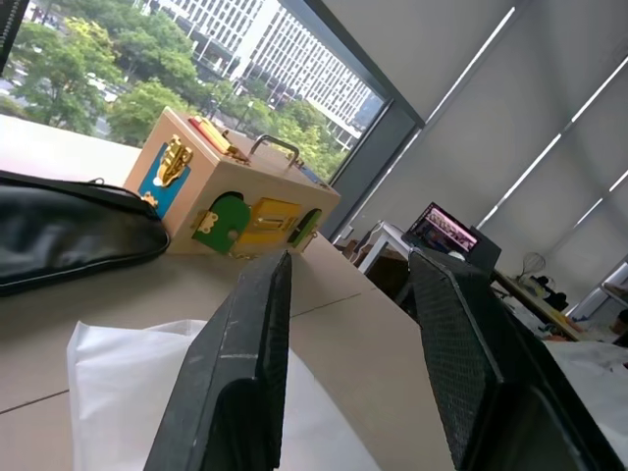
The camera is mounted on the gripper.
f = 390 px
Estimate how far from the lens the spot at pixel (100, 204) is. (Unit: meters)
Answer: 0.424
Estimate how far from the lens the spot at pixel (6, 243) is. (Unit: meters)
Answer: 0.308
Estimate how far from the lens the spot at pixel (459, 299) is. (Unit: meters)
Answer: 0.072
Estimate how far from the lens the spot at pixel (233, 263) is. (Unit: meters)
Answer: 0.558
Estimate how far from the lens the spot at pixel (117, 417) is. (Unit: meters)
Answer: 0.243
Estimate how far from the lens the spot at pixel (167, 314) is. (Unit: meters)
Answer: 0.378
